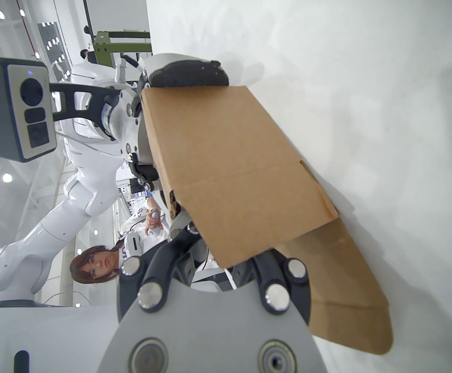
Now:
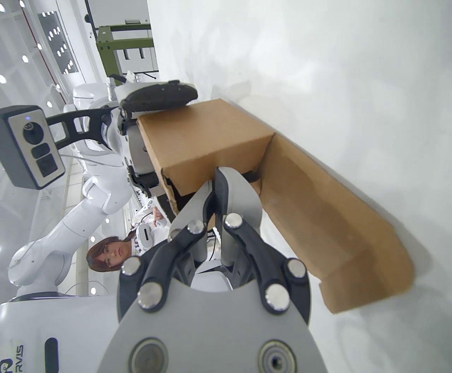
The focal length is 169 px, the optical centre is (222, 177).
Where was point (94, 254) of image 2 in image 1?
[78, 264]
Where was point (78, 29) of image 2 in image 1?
[77, 40]
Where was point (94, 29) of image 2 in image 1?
[93, 37]
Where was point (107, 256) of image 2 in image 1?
[92, 266]
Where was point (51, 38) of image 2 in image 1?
[49, 48]
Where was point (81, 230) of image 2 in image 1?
[61, 233]
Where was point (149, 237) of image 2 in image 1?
[138, 247]
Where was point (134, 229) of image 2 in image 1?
[122, 238]
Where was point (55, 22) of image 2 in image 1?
[54, 32]
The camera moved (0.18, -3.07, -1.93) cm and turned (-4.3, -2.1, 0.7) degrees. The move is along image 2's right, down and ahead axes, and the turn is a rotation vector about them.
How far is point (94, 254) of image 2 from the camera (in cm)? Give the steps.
Same point in image 1: (78, 264)
Lens distortion: too large to triangulate
Depth by eye ~ 88.9 cm
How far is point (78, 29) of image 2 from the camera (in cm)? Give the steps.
Same point in image 1: (77, 40)
Lens distortion: too large to triangulate
Depth by eye ~ 409.0 cm
